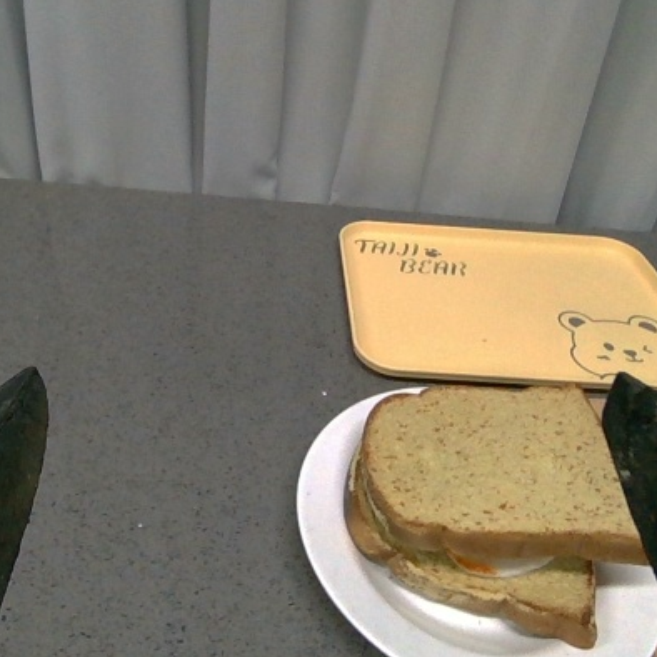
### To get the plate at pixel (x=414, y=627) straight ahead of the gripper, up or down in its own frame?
down

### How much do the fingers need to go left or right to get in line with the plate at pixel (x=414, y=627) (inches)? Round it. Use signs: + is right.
3

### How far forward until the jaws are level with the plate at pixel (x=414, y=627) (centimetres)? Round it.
12

